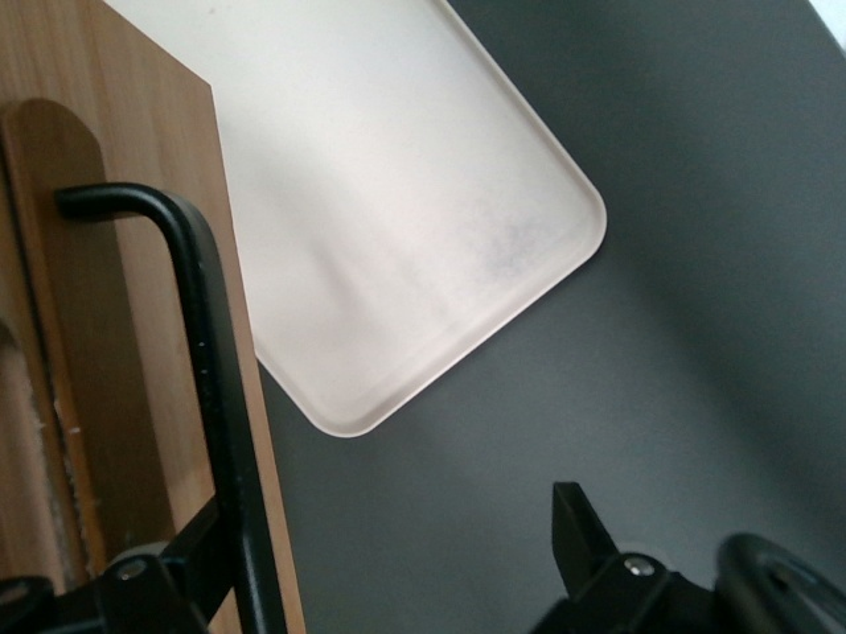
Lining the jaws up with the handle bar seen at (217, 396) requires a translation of 0.039 m left and 0.039 m up.
